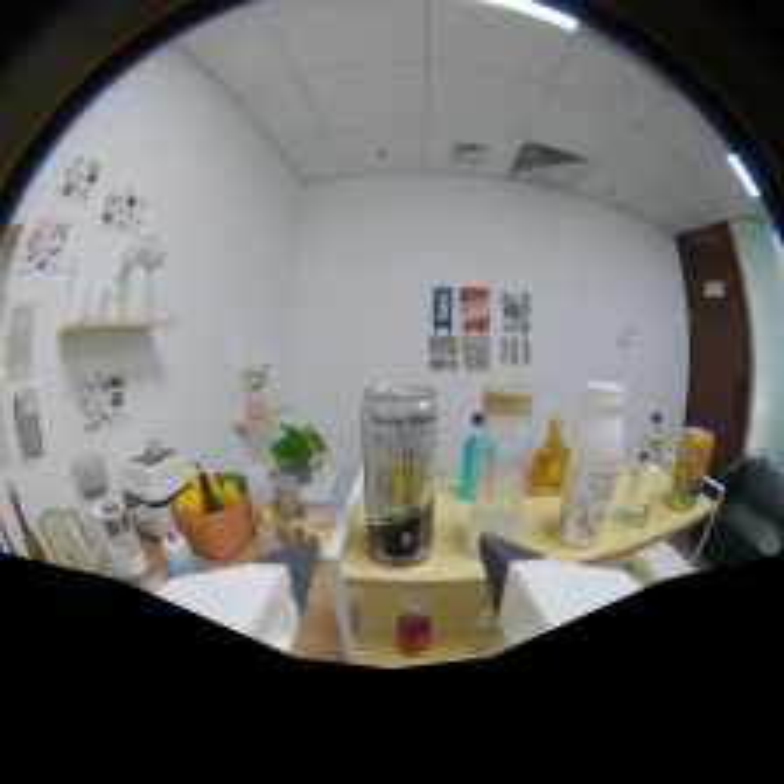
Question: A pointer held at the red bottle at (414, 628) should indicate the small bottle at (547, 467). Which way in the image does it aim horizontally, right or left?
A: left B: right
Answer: B

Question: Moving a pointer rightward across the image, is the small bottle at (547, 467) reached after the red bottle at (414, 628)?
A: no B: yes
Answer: B

